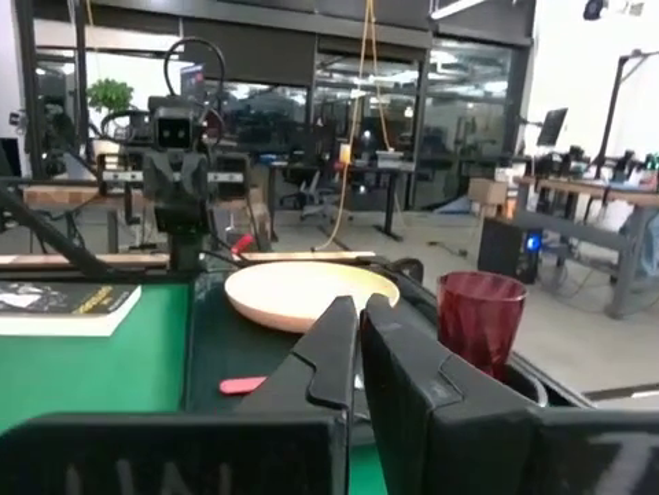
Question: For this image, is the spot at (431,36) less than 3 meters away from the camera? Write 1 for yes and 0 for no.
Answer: 0

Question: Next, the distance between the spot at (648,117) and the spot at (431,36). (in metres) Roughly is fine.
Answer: 2.6 meters

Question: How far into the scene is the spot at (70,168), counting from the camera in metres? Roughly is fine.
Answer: 2.1 meters

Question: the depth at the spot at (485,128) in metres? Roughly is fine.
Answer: 5.8 meters

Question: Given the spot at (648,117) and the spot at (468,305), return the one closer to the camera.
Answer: the spot at (468,305)

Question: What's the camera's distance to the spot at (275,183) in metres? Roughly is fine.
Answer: 5.1 meters

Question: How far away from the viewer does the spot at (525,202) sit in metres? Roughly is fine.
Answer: 4.1 meters

